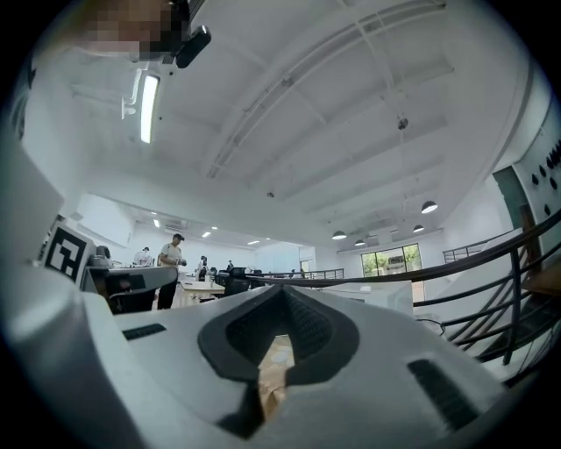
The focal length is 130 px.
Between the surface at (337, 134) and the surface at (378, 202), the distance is 3.71 meters.
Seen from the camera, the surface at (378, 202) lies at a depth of 4.65 meters.
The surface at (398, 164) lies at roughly 2.90 meters from the camera.
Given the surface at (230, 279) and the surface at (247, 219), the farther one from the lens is the surface at (247, 219).
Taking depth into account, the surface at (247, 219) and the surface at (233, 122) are 2.75 meters apart.
